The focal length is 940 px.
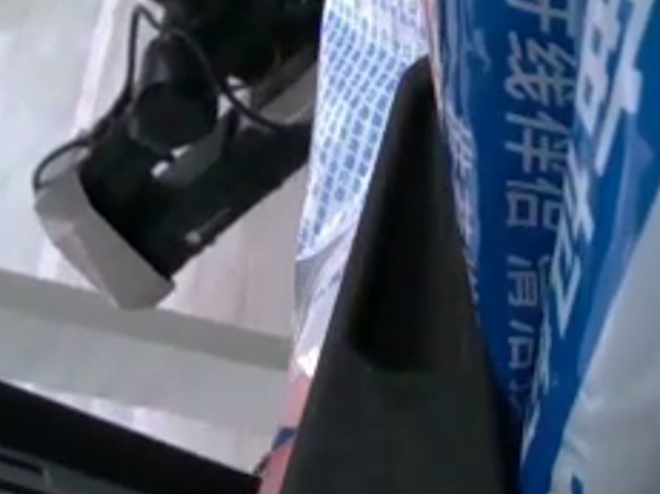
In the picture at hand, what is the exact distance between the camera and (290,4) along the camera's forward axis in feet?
1.983

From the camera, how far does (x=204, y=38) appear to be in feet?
1.969

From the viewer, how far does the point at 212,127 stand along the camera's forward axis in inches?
24.83

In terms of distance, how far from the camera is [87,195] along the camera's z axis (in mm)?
660

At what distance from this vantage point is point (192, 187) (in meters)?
0.654

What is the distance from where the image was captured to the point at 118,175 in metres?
0.654

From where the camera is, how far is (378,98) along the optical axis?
5.12 inches
